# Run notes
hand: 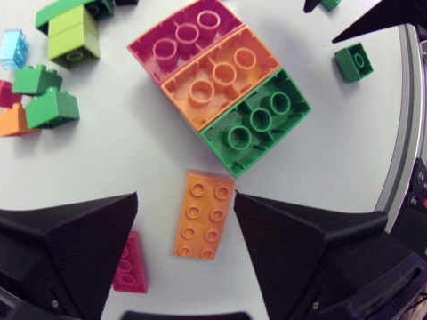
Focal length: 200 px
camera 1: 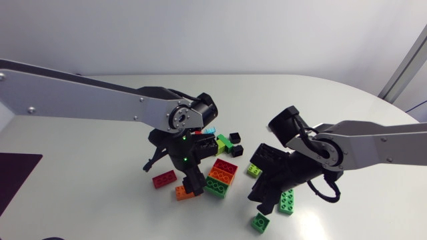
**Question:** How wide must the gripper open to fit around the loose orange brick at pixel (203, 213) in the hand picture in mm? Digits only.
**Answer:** 30

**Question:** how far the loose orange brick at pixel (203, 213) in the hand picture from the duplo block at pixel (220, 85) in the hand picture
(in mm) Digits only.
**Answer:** 82

